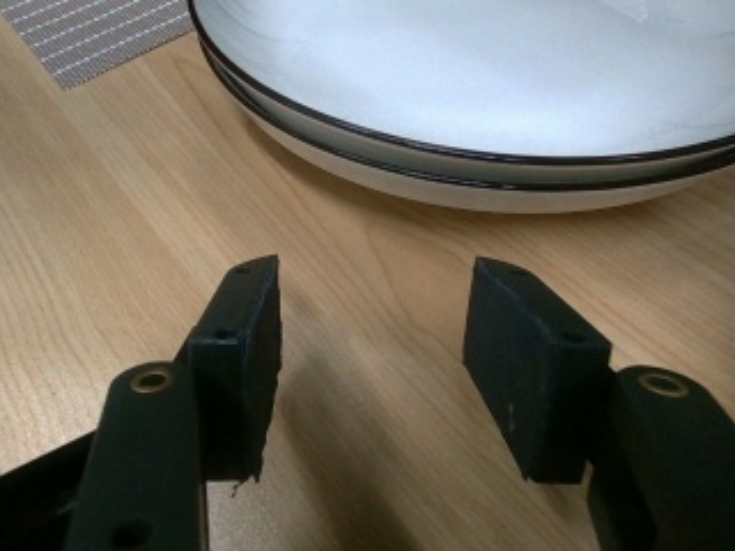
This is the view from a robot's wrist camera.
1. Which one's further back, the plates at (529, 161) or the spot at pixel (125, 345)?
The spot at pixel (125, 345)
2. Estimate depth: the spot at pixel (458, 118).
149 mm
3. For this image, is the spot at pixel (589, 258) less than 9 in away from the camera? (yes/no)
Yes
